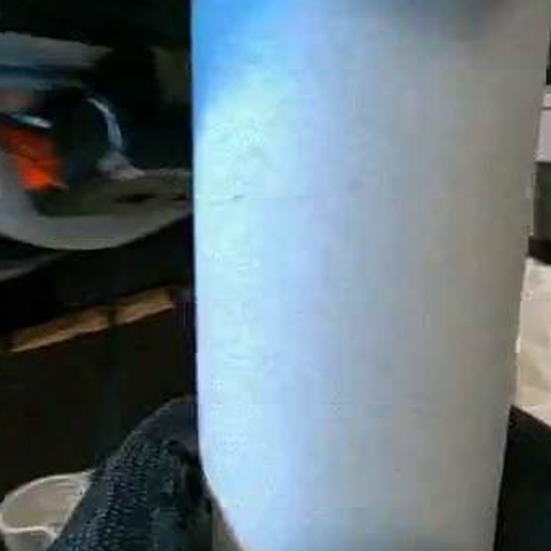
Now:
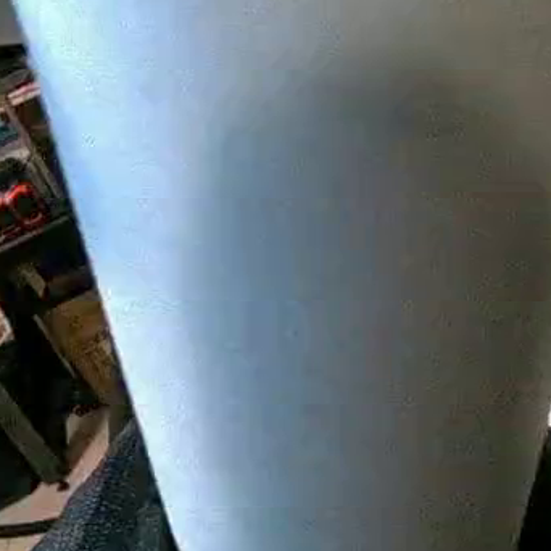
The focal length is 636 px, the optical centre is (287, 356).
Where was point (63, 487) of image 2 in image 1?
out of view
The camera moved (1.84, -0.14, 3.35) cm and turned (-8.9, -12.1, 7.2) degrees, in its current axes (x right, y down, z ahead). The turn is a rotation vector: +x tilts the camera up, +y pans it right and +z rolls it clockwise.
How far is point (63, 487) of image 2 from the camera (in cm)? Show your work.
Same point in image 1: out of view, so can't triangulate
Estimated depth ≈ 173.0 cm
